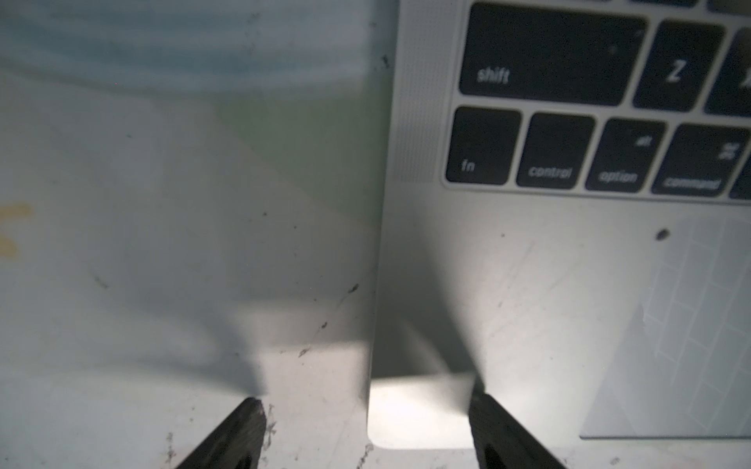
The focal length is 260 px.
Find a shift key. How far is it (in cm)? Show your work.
Location: (544, 57)
Edge pixels: (465, 47), (633, 62)
Size in the image = sqrt((633 - 465)**2 + (62 - 47)**2) = 169 px
Actual size ~ 3.9 cm
Distance = focal length * actual size / size in the image = 260 * 3.9 / 169 = 6.0 cm
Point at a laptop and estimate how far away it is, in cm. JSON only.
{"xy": [507, 283], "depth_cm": 8.0}
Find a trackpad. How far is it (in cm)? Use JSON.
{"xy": [671, 346], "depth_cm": 9.1}
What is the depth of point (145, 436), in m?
0.106
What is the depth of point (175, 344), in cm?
9.1
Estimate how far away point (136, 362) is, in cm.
9.3
